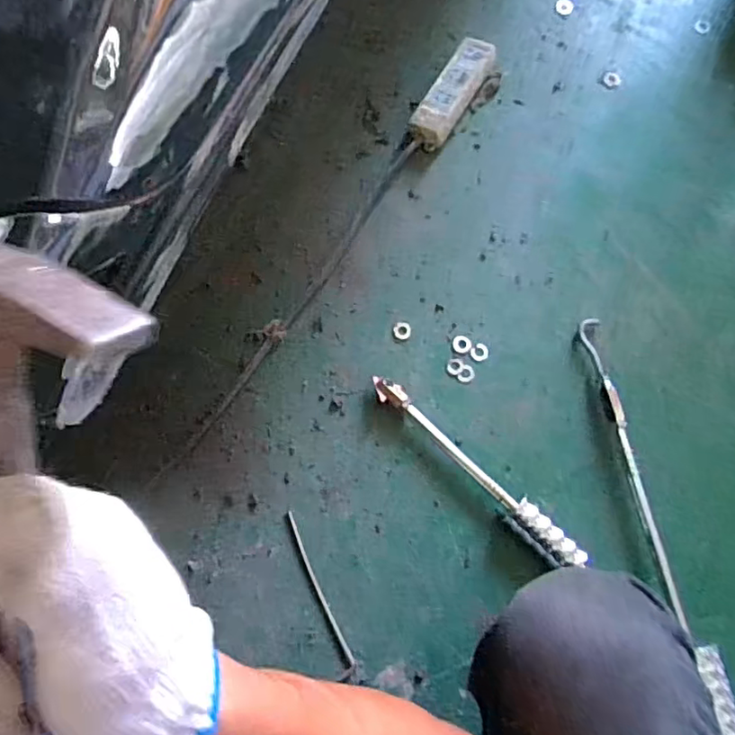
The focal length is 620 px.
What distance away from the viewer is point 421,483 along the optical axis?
30.68 inches

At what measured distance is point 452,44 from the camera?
3.127ft

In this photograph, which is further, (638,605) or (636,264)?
(636,264)

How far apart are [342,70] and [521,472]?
64.2 cm

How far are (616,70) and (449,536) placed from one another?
29.46 inches

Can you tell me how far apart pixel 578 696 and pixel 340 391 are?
1.661 feet

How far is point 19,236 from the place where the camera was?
0.802 ft

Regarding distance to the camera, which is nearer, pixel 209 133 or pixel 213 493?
pixel 209 133

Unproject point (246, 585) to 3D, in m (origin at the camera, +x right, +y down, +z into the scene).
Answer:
(-0.146, 0.263, 0.746)

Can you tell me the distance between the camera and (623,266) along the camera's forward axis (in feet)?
2.921

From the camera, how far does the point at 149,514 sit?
29.30 inches

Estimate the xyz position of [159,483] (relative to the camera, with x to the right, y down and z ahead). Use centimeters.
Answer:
(-25.7, 14.4, 76.3)

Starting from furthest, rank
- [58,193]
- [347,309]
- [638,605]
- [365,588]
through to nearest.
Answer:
[347,309] > [365,588] > [638,605] > [58,193]

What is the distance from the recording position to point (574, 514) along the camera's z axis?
0.775 metres

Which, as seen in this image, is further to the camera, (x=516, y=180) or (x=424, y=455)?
(x=516, y=180)

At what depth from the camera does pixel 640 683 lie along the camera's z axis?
0.354m

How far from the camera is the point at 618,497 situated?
30.00 inches

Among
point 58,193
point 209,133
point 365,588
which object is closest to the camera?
point 58,193

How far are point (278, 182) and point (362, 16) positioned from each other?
0.305m

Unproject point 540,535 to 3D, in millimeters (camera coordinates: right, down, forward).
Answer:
(204, 198, 726)

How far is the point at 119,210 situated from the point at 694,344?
0.808 m

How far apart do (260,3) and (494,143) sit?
25.87 inches

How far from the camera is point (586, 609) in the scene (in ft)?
1.247
